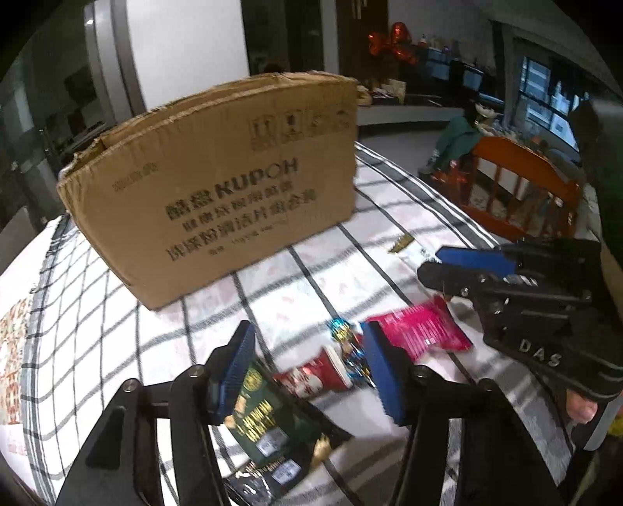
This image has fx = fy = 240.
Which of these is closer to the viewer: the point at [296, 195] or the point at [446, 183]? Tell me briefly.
The point at [296, 195], by the look of it.

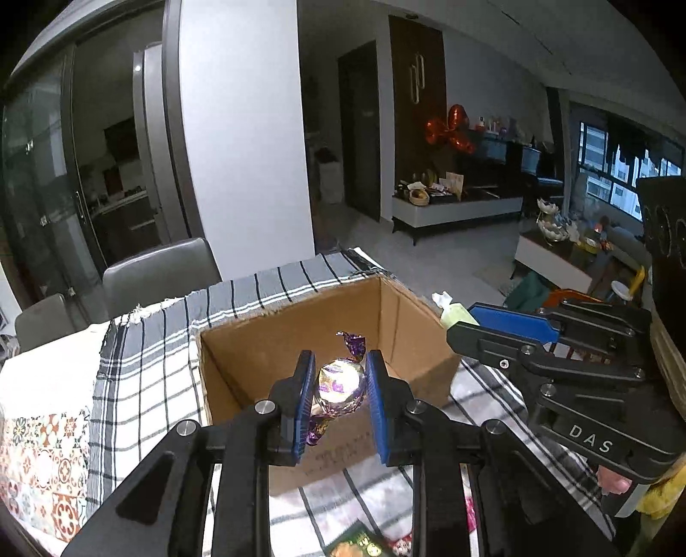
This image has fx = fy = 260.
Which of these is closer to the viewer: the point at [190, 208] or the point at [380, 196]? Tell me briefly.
The point at [190, 208], by the look of it.

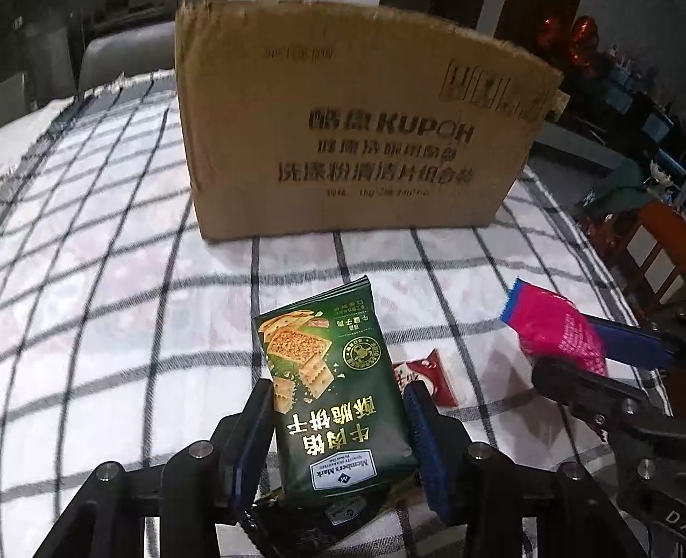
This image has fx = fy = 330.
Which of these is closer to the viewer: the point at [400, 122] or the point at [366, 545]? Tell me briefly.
The point at [366, 545], by the look of it.

